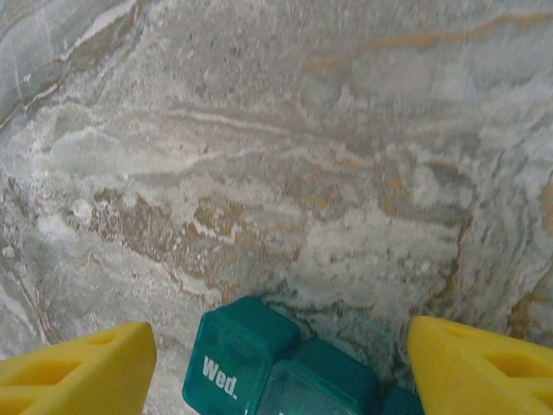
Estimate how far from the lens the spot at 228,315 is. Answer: 110 mm
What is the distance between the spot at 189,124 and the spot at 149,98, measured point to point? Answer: 26 mm
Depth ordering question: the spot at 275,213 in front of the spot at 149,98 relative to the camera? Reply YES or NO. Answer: YES
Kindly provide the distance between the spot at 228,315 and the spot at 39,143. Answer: 165 mm
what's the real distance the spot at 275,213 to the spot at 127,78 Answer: 97 mm
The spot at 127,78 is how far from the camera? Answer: 153 mm
